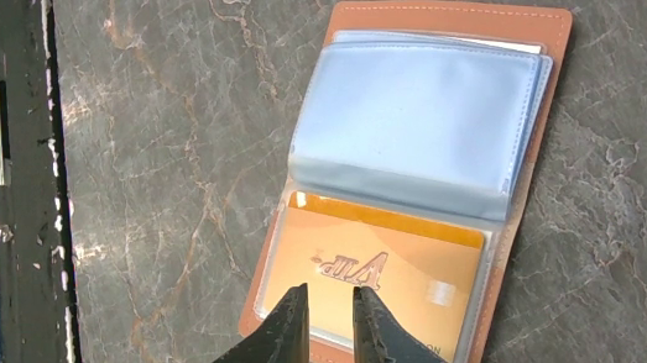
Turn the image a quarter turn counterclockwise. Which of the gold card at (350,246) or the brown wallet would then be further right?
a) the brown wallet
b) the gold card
b)
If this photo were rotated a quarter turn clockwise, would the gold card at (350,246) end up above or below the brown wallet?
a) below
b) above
b)
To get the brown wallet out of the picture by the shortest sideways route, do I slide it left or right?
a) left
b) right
b)
